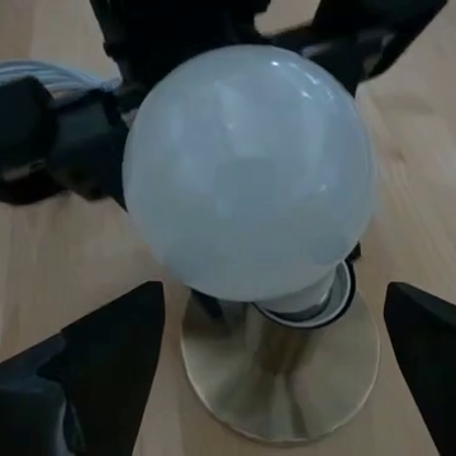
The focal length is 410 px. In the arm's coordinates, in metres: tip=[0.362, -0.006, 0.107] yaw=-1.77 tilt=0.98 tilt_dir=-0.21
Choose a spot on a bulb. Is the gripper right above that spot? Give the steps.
Bulb: at (250, 171)
Spot straight below the gripper: (274, 300)
Offset right in the image ≈ -0.009 m
Offset up in the image ≈ 0.007 m
Image right, in the arm's axes = (cos(yaw), sin(yaw)) = (cos(-1.77), sin(-1.77)) = (-0.198, -0.980)
Image up, in the arm's axes = (-sin(yaw), cos(yaw)) = (0.980, -0.198)
Move = offset right * image right + offset up * image up = -0.009 * (-0.198, -0.980) + 0.007 * (0.980, -0.198) = (0.009, 0.007) m
Goal = tip + move = (0.362, -0.006) + (0.009, 0.007) = (0.371, 0.001) m
Distance to move = sqrt(0.009^2 + 0.007^2) = 0.011 m
Lined up (within 0.02 m)? 0.011 < 0.02, so yes
